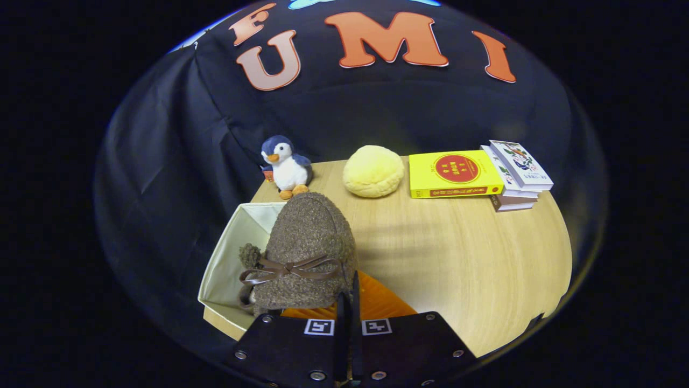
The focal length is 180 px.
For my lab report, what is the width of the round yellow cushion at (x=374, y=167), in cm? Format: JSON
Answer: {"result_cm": 15.9}
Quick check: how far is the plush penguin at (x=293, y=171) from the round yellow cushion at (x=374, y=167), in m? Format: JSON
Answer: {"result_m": 0.263}
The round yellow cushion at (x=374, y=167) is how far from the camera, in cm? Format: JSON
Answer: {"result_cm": 43.7}
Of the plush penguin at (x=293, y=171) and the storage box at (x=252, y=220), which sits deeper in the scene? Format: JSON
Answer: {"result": "plush penguin"}
